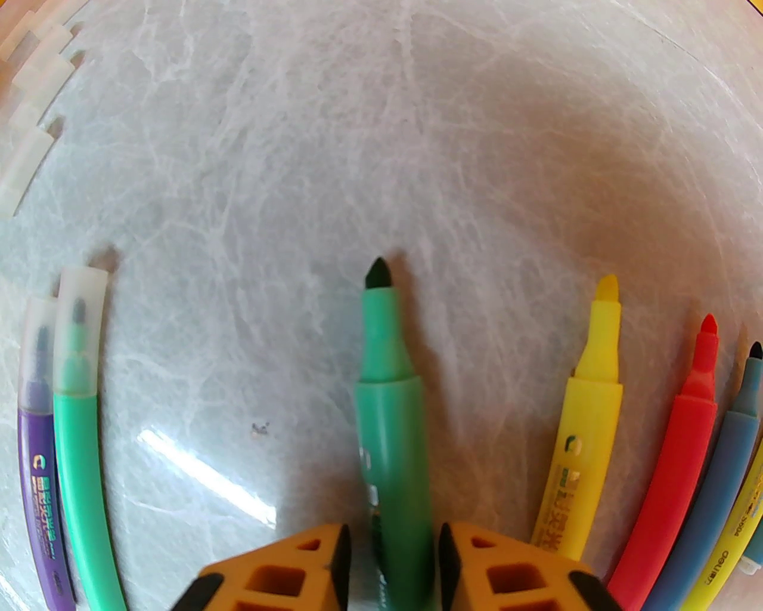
In image pixels, stepping by dx = x of the uncapped green marker at (x=390, y=419) minus x of the teal marker at (x=75, y=428) moves you which way, left or right?
a. right b. left
=> a
From the camera's view, the teal marker at (x=75, y=428) is not on which side of the uncapped green marker at (x=390, y=419): right or left?
a. left b. right
=> b
